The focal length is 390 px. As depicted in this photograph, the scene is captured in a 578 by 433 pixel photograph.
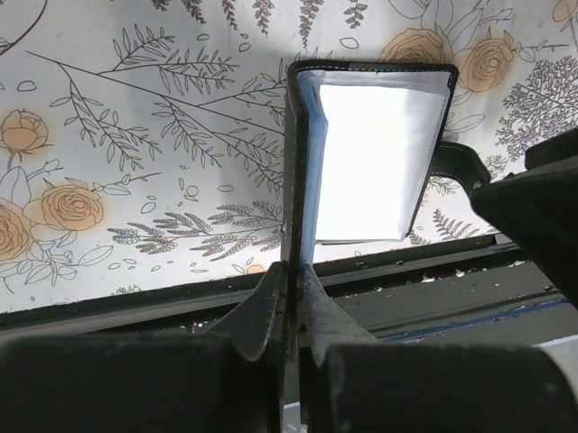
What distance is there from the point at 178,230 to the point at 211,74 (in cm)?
8.4

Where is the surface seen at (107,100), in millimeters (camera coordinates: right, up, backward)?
(-76, 48, -162)

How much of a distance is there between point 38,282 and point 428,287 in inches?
9.78

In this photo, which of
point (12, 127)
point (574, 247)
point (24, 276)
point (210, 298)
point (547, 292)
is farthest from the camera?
point (547, 292)

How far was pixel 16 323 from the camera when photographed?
21.9cm

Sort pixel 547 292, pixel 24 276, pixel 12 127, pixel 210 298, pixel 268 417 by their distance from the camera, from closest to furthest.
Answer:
1. pixel 268 417
2. pixel 12 127
3. pixel 24 276
4. pixel 210 298
5. pixel 547 292

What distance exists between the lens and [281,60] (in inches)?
6.64

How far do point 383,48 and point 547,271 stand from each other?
0.12m

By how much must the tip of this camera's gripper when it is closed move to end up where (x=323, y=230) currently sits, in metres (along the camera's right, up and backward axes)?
(0.019, 0.012, -0.076)

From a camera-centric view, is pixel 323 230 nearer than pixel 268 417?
No

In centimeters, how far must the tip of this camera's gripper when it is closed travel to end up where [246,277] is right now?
9.4

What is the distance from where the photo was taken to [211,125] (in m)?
0.18

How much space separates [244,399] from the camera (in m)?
0.05

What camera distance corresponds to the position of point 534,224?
150 millimetres

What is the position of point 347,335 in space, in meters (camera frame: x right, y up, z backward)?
(0.012, -0.025, -0.080)

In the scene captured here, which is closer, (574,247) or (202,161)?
(574,247)

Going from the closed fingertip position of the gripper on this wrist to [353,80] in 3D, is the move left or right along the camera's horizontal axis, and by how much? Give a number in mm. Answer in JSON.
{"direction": "right", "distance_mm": 29}

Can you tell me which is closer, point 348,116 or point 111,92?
point 111,92

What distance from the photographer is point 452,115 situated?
0.20 meters

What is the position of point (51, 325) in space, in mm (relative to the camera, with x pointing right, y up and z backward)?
(-136, -62, -223)

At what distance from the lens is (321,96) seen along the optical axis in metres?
0.18

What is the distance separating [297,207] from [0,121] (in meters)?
0.13

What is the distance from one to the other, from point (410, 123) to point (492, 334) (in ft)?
0.79

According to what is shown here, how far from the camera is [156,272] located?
220 millimetres

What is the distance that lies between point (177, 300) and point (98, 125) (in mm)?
114

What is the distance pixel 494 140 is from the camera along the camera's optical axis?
21.9 cm

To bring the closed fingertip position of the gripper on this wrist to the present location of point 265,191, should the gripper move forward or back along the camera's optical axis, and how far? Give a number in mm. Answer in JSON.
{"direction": "forward", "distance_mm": 56}
